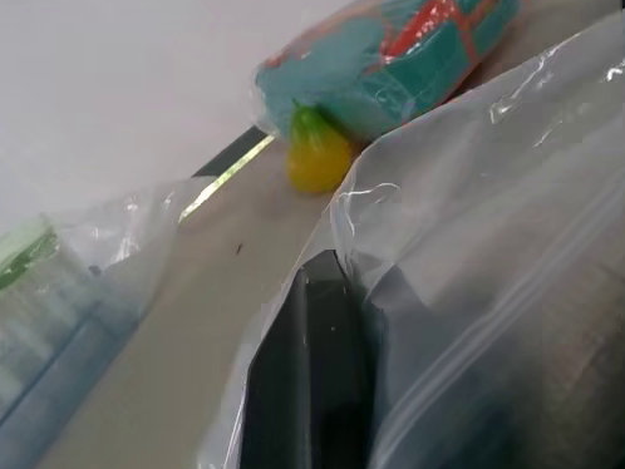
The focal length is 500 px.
- Need depth of the spot at pixel (348, 339) from the camera. I need it in mm.
- 67 mm
- Now find how far the spot at pixel (279, 58) is from the spot at pixel (285, 97). I need it in mm.
- 37 mm
- Which has more distance from the camera: the spot at pixel (14, 272) or the spot at pixel (285, 97)?
- The spot at pixel (285, 97)
- what depth is the spot at pixel (224, 156) at
I need it in mm.
- 618 mm
- The spot at pixel (279, 58) vs the spot at pixel (37, 226), which is nearer the lens?
- The spot at pixel (37, 226)
- Depth of the spot at pixel (19, 261) from the viewer in mm?
- 324 mm
- Now find how far the spot at pixel (37, 226) is from the spot at pixel (348, 339). I need it in mm.
- 338 mm
